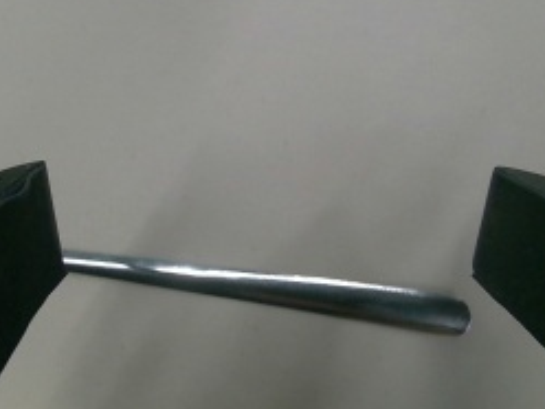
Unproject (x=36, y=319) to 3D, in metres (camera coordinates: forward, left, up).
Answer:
(0.129, 0.066, -0.032)

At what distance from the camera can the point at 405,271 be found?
0.424ft

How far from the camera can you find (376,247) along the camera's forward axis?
5.11 inches

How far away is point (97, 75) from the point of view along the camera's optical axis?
134mm

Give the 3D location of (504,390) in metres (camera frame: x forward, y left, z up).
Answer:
(0.127, -0.059, -0.048)

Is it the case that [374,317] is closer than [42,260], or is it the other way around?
[42,260]

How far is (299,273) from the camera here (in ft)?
0.424

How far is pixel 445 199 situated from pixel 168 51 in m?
0.087

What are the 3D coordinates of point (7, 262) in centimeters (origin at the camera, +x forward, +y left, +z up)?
(7.6, 4.4, -1.0)

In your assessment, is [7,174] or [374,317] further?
[374,317]

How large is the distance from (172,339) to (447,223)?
0.262 ft

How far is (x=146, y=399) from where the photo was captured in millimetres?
127

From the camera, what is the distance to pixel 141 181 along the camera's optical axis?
13.2cm

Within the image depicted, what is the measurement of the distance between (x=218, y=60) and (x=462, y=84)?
0.221 feet

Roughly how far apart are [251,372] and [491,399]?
0.062m

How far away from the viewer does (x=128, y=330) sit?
0.128 metres

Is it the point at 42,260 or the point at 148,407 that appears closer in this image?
the point at 42,260

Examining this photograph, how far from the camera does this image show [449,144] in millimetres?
132

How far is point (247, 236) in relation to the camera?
5.12 inches

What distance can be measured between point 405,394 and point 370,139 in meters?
0.068

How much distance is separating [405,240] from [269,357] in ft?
0.156
